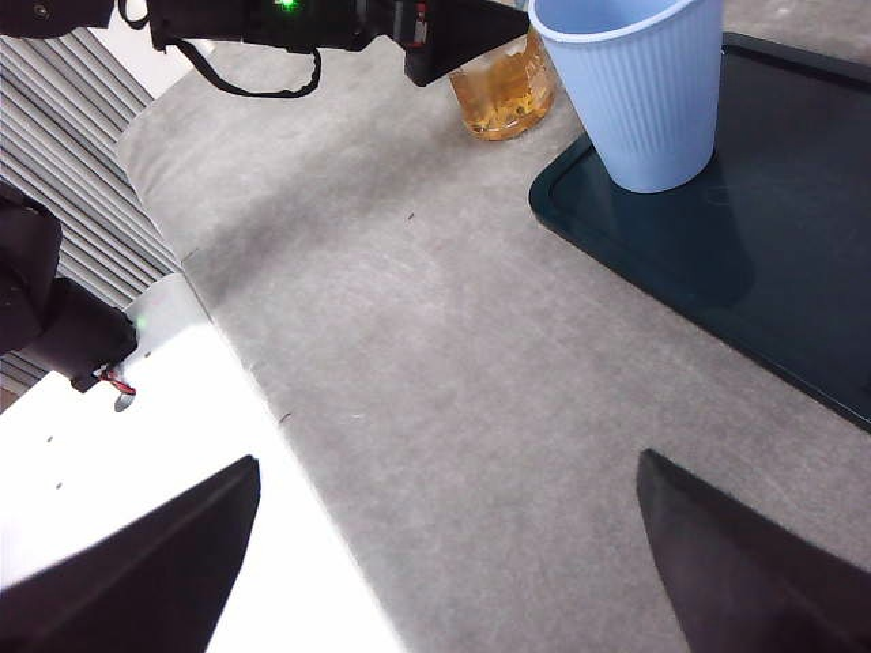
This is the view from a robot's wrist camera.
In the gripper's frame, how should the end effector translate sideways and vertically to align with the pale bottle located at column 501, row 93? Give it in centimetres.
3.4 to the right; 6.8 up

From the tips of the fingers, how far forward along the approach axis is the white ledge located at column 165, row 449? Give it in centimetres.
23.6

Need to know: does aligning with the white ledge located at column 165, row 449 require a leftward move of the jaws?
Yes

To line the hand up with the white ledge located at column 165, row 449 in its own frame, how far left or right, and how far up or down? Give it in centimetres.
18.0 to the left; 14.6 down

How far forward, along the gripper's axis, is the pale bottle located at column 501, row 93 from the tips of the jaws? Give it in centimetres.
30.9

